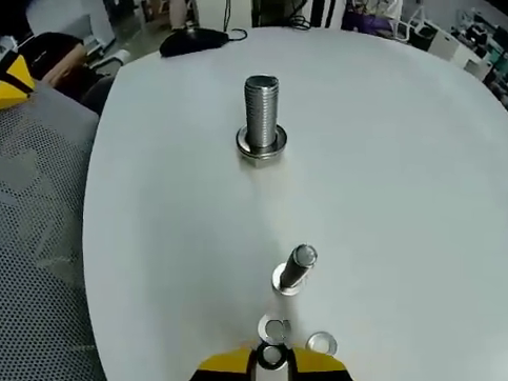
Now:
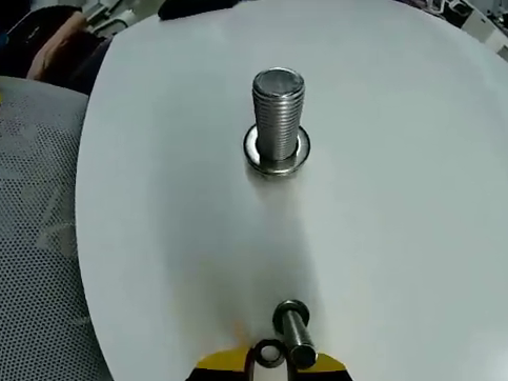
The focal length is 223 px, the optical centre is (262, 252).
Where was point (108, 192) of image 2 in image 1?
[117, 185]
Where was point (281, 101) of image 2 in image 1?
[263, 92]
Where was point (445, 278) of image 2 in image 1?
[424, 238]
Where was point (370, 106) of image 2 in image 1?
[335, 113]
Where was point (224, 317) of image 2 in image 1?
[221, 280]
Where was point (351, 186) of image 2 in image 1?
[324, 168]
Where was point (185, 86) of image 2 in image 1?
[186, 106]
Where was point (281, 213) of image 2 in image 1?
[268, 189]
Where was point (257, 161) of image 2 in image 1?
[247, 150]
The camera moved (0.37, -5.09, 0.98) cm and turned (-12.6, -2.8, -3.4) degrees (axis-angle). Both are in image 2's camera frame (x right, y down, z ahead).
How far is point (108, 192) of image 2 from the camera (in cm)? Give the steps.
Same point in image 1: (117, 185)
Lens distortion: too large to triangulate
Depth by eye ≈ 13.1 cm
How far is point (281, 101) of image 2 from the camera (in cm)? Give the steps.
Same point in image 1: (263, 92)
Lens distortion: too large to triangulate
Depth by eye ≈ 6.5 cm
